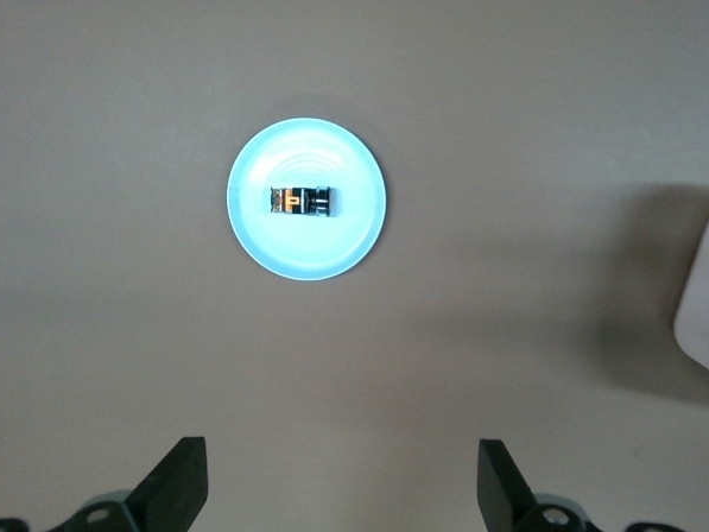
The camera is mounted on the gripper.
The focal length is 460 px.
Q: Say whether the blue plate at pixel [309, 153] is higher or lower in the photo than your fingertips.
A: higher
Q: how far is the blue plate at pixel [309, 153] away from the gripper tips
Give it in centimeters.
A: 43.2
